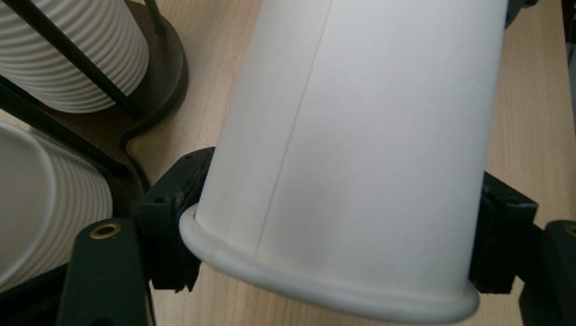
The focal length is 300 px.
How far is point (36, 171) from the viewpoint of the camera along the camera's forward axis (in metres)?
0.115

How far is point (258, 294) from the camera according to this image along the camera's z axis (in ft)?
0.558

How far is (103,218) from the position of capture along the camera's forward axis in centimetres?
15.8

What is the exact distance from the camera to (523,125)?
8.51 inches

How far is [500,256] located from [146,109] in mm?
192

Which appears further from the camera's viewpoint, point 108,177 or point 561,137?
point 561,137

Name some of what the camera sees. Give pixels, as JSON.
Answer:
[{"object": "cup", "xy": [360, 148]}]

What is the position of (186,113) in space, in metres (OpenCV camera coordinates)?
(-0.069, -0.034, 0.200)

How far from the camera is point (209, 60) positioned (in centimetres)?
21.3

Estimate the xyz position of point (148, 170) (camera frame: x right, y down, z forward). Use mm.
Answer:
(-88, 5, 186)

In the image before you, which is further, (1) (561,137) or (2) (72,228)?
(1) (561,137)

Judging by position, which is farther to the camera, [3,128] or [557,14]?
[557,14]

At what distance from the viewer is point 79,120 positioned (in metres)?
0.180

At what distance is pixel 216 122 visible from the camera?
0.199 meters

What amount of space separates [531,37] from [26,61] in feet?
1.126

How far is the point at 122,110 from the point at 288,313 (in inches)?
6.24

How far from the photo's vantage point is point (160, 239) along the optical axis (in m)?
0.064

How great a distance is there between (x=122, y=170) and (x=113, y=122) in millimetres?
33
